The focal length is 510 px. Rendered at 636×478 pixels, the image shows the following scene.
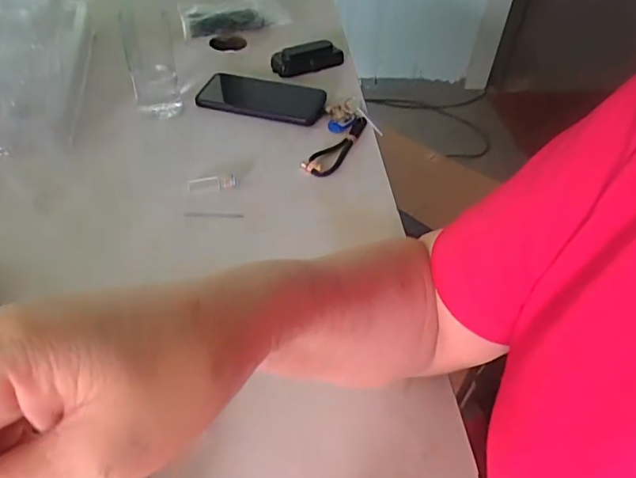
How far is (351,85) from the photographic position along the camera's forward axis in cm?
80.2

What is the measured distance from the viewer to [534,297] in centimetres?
28.5

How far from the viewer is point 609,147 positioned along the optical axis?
0.24 m

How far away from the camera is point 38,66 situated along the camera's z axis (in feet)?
1.83

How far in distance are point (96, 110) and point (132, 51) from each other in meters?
0.09

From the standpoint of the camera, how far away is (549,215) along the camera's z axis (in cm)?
27.0

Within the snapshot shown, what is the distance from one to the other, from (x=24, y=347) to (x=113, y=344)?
24mm

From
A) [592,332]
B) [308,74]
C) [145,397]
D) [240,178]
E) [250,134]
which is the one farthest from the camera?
[308,74]

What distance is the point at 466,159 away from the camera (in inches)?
85.27

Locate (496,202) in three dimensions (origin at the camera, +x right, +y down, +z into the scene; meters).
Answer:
(0.111, -0.023, 0.315)

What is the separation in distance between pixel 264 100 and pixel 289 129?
9.4 centimetres

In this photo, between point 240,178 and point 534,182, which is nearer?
point 534,182

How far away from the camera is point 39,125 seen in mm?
591

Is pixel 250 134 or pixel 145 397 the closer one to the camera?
pixel 145 397

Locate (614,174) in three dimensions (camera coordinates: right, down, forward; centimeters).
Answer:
(14.0, -3.0, 23.9)

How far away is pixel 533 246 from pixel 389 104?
2475mm

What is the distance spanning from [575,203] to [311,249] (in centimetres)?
31.7

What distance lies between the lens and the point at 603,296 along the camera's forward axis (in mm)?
222

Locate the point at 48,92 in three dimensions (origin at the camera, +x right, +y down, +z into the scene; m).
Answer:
(-0.308, -0.167, 0.579)

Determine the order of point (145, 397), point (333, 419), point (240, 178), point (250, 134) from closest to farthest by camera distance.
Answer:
point (145, 397)
point (333, 419)
point (240, 178)
point (250, 134)

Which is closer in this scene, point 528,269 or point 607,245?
point 607,245

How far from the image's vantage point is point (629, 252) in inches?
8.60

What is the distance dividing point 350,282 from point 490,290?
9.2 cm
